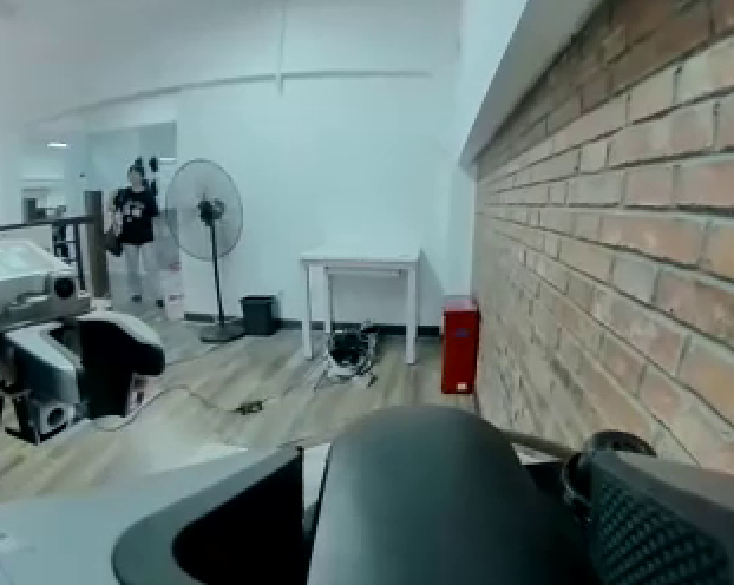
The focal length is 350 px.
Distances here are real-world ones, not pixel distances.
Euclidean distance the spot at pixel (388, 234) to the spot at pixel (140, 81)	287 cm
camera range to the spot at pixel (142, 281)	351 cm
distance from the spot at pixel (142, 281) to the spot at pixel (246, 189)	160 cm
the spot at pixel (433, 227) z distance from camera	267 cm
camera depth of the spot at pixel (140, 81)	294 cm
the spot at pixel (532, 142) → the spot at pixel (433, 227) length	178 cm
